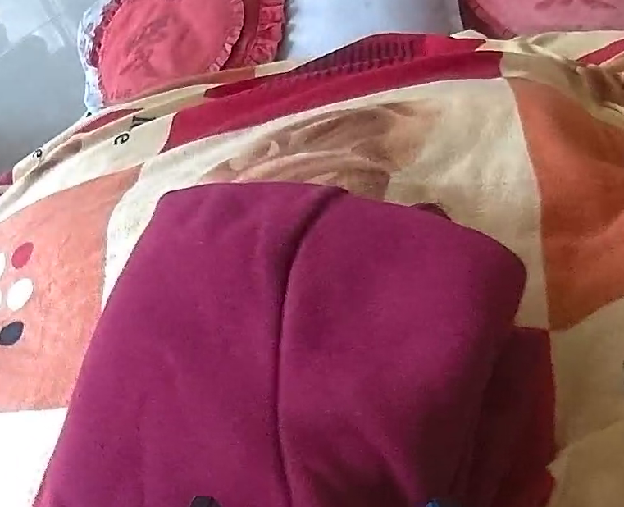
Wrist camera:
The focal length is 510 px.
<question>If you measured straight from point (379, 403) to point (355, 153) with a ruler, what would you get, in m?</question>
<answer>approximately 0.205 metres</answer>
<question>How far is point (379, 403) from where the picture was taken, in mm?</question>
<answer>approximately 159 millimetres</answer>
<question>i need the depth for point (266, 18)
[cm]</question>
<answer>approximately 77.5 centimetres</answer>
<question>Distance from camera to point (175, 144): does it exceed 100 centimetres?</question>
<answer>no</answer>
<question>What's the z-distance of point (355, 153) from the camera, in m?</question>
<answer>approximately 0.329 metres</answer>
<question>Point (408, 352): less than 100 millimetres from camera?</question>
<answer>no</answer>
